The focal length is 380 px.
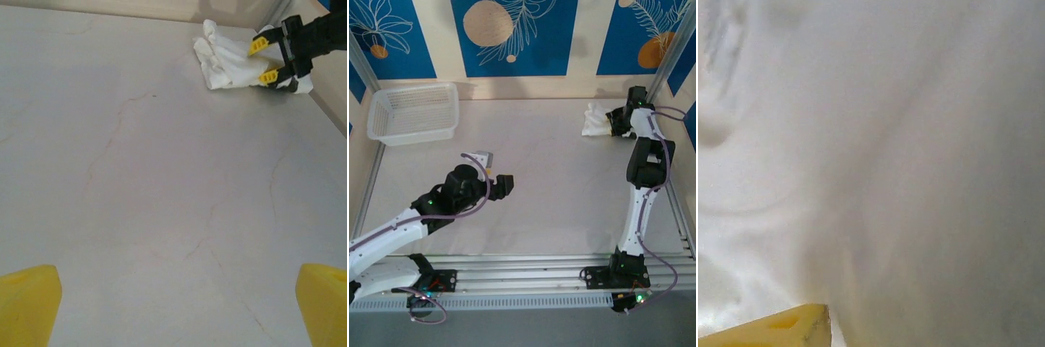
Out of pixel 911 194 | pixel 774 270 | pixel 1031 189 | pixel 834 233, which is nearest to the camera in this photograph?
pixel 1031 189

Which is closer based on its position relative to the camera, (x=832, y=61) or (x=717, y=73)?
(x=832, y=61)

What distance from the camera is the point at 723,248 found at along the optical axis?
17.9 cm

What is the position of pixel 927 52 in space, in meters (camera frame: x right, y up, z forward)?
(0.016, 0.035, 0.110)

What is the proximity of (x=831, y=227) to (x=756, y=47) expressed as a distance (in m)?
0.075

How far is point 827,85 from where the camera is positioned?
0.137m

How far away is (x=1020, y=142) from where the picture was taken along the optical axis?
0.315 feet

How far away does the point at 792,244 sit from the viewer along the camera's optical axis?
158mm

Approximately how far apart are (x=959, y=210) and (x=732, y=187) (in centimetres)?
10.8

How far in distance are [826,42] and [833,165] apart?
0.141 feet

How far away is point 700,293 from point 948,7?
0.166 metres

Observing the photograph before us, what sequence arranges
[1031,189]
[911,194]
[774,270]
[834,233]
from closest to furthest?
[1031,189]
[911,194]
[834,233]
[774,270]

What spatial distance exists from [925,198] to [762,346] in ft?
0.206

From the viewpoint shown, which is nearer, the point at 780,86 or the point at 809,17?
the point at 809,17

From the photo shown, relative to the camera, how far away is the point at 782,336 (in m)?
0.075

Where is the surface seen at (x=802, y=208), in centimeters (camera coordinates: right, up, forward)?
(-2.7, -1.4, 15.5)

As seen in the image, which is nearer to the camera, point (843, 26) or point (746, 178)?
point (843, 26)

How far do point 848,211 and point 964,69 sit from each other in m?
0.067

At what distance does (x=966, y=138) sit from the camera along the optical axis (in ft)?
0.347

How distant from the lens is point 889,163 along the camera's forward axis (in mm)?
127

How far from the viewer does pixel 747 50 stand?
0.155 meters

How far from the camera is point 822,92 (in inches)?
5.48

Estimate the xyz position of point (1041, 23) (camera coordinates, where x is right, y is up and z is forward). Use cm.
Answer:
(4.0, 3.5, 8.6)
